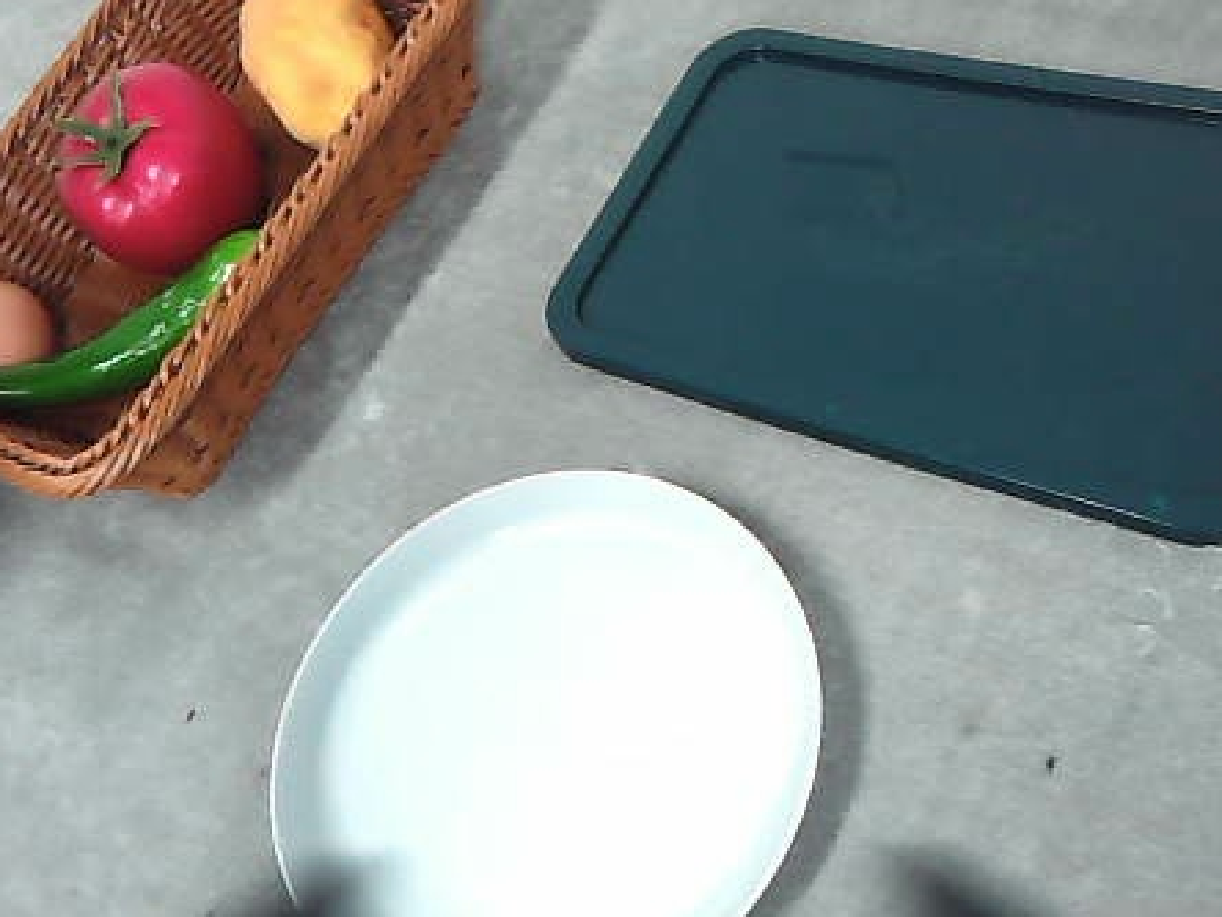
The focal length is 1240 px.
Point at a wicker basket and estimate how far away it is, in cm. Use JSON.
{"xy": [372, 169], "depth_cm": 50.9}
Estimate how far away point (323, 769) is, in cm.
42.3
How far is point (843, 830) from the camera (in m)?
0.369
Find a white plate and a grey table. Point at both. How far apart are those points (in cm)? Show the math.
White plate: pixel (554, 742), depth ~ 40.6 cm
Grey table: pixel (1157, 761), depth ~ 34.9 cm
Difference across the image ~ 17.2 cm
Depth difference = 40.6 - 34.9 = 5.7 cm
Total distance = sqrt(difference across the image**2 + depth difference**2) = sqrt(17.2**2 + 5.7**2) = 18.1 cm
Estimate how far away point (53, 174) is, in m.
0.559
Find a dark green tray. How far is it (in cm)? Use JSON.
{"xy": [1005, 262], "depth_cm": 43.3}
